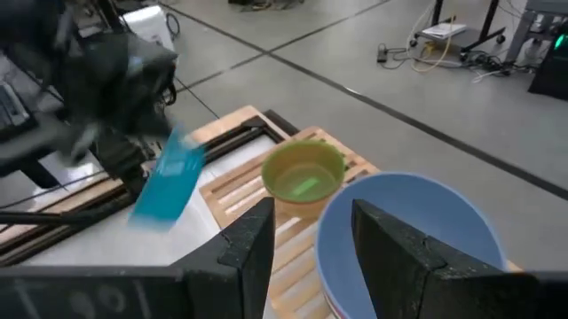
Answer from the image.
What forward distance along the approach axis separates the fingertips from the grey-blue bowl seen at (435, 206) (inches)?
Roughly 5.9 inches.
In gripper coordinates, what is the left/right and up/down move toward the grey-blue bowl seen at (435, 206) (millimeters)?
131 millimeters to the right / 83 millimeters down.
